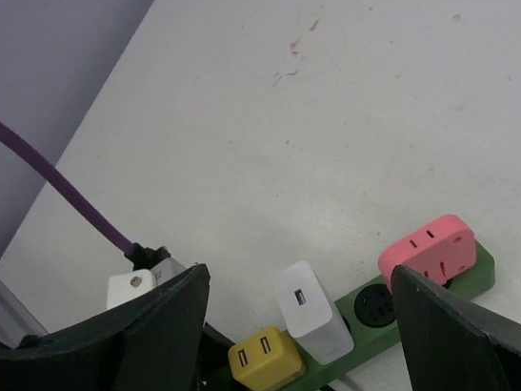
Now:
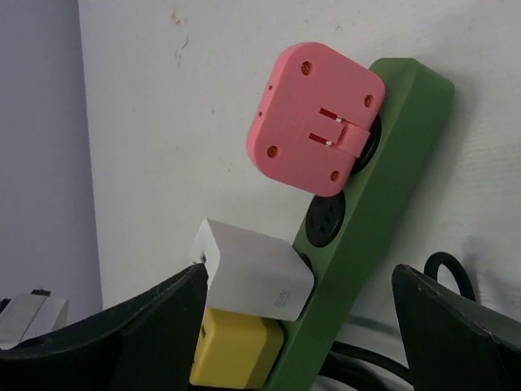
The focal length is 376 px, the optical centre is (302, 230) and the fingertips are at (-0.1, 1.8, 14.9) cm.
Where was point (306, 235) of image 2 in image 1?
[353, 305]
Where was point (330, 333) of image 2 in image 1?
[329, 379]
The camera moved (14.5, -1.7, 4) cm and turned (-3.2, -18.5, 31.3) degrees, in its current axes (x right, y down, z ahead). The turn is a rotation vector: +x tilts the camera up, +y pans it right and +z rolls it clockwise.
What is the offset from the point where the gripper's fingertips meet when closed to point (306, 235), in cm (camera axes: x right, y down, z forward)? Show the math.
In image 1: (353, 305)
Lens distortion: small
Without the rotation = (353, 305) rotated by (3.2, 18.5, -31.3) degrees = (511, 215)
Shift in x = 511 − 306 = 205 px
Pixels from centre = 511 − 302 = 209 px
Depth = (focal length × move right − pixels from centre × move ahead) / shift = (376 × 14.5 − 209 × 4) / 205 = (5452 − 836) / 205 = 4616 / 205 = 22.5 cm
Right of the camera = (x − centre x) × depth / focal length = (306 − 302) × 22.5 / 376 = 0.2 cm
Down from the camera = (y − centre y) × depth / focal length = (235 − 230) × 22.5 / 376 = 0.3 cm
From the fingertips = (right, down, depth) − fingertips = (0.2, 0.3, 22.5) − (-0.1, 1.8, 14.9) = (0.3, -1.5, 7.6) cm
Would the fingertips close on that exact spot? no
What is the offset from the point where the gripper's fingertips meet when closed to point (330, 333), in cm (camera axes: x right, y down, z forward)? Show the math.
In image 1: (329, 379)
Lens distortion: small
Without the rotation = (329, 379) rotated by (3.2, 18.5, -31.3) degrees = (529, 298)
Shift in x = 529 − 330 = 199 px
Pixels from centre = 529 − 302 = 227 px
Depth = (focal length × move right − pixels from centre × move ahead) / shift = (376 × 14.5 − 227 × 4) / 199 = (5452 − 908) / 199 = 4544 / 199 = 22.8 cm
Right of the camera = (x − centre x) × depth / focal length = (330 − 302) × 22.8 / 376 = 1.7 cm
Down from the camera = (y − centre y) × depth / focal length = (333 − 230) × 22.8 / 376 = 6.2 cm
From the fingertips = (right, down, depth) − fingertips = (1.7, 6.2, 22.8) − (-0.1, 1.8, 14.9) = (1.8, 4.4, 7.9) cm
Would the fingertips close on that exact spot? no
